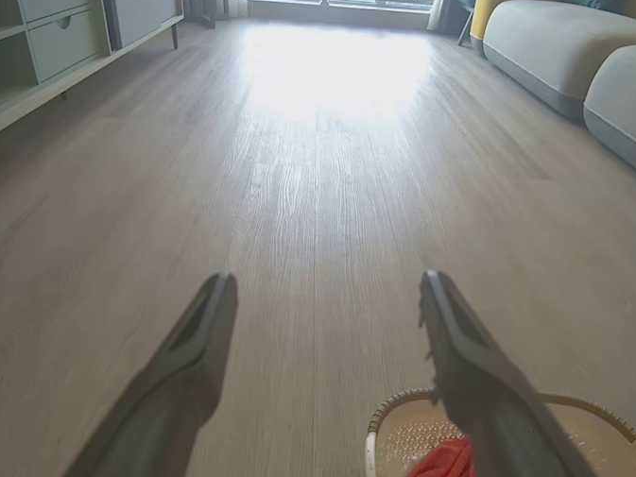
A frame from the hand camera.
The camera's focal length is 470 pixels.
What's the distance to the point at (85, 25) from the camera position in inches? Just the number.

58.0

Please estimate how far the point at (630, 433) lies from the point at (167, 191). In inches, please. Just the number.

42.0

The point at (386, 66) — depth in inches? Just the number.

93.1

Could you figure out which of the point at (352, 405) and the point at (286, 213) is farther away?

point at (286, 213)

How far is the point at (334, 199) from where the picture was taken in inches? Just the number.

46.6

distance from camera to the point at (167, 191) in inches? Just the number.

46.9

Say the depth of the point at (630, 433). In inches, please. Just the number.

18.4

